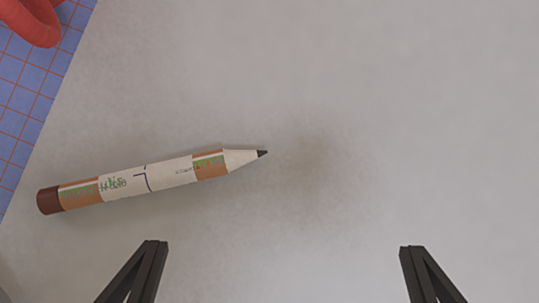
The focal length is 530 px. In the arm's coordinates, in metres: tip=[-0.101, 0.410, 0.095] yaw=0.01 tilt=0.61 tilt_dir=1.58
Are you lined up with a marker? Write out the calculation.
Marker: at (142, 179)
Where the gripper would land if it went straight down: (283, 223)
Error right in the picture ≈ -0.067 m
Error up in the picture ≈ 0.021 m
Picture right, in the arm's axes = (cos(yaw), sin(yaw)) = (cos(0.01), sin(0.01)) = (1.000, 0.010)
Picture up, in the arm's axes = (-sin(yaw), cos(yaw)) = (-0.010, 1.000)
Move = error right × picture right + error up × picture up = -0.067 × (1.000, 0.010) + 0.021 × (-0.010, 1.000) = (-0.067, 0.020) m
New position = tip + move = (-0.101, 0.410) + (-0.067, 0.020) = (-0.168, 0.430) m
Length of the move = √((-0.067)² + 0.020²) = 0.070 m
Lined up (within 0.02 m)? 0.070 ≥ 0.02, so no
